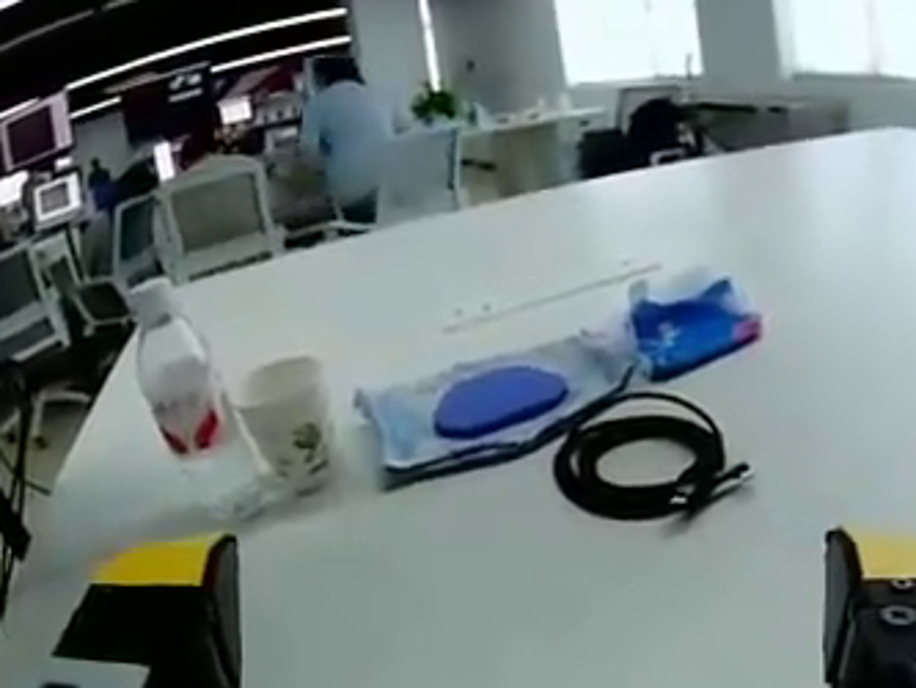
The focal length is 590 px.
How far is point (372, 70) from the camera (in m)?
5.474
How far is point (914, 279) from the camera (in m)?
0.566
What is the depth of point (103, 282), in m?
2.256
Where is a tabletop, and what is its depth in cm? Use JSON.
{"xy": [870, 306], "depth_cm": 52.6}
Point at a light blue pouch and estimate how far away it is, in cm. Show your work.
Position in the image: (485, 408)
Edge pixels: (377, 440), (632, 373)
Span in the image = √((632 − 377)² + (440 − 373)²) = 264 px
Actual span ≈ 20.5 cm
Depth = focal length × actual span ÷ span in the image = 590 × 20.5 ÷ 264 = 45.8 cm
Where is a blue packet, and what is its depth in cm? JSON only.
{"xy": [691, 326], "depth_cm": 52.8}
